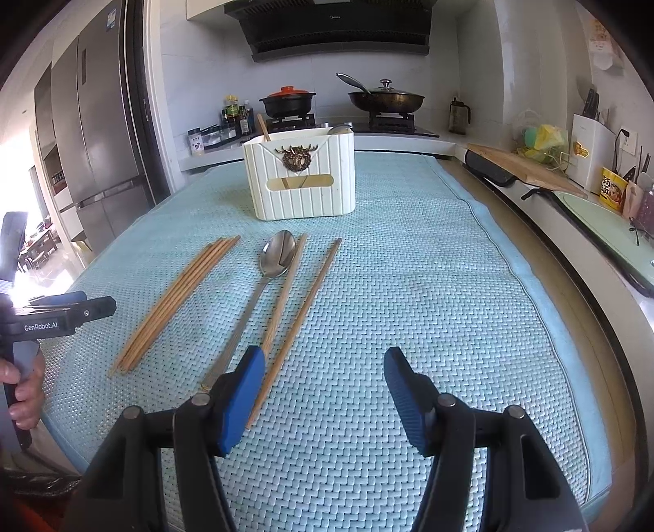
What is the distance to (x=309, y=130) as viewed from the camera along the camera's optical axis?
0.388 meters

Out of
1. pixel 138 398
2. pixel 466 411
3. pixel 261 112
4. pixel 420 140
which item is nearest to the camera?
pixel 466 411

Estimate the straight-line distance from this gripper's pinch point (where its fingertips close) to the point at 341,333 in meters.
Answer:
0.076

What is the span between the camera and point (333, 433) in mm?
139

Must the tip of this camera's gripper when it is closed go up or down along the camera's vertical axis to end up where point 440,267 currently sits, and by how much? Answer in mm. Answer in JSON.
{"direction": "up", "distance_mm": 55}

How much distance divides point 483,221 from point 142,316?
0.500 meters

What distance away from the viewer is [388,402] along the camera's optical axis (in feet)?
0.502

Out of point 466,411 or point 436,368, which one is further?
point 436,368

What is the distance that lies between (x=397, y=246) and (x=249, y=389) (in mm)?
255

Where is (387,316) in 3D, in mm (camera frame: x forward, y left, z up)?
(213, -56, -29)

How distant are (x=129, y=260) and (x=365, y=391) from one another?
42.2 cm

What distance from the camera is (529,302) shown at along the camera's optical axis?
0.665ft

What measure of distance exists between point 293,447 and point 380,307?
139 millimetres

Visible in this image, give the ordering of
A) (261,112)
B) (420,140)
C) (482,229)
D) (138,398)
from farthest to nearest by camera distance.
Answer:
1. (261,112)
2. (420,140)
3. (482,229)
4. (138,398)

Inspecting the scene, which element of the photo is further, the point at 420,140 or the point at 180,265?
the point at 420,140

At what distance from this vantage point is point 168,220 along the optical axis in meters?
0.447

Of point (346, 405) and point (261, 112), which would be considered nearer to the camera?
point (346, 405)

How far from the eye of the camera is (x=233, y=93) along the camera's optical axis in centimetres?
104.5

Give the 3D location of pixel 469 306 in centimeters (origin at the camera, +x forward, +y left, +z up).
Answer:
(21.1, -14.0, -2.2)

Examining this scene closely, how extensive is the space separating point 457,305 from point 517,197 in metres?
0.326

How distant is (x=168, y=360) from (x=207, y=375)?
0.046 m

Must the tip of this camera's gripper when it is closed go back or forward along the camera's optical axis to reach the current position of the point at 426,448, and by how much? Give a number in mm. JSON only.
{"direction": "back", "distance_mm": 70}

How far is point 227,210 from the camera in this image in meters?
0.435

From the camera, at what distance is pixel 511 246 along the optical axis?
28.5cm

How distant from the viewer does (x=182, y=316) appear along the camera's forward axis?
22.9 centimetres

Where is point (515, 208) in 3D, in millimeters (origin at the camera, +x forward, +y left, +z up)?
(371, -378, 148)

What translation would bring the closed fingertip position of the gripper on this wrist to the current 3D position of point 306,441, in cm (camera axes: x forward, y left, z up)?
(0.7, 1.2, -6.3)
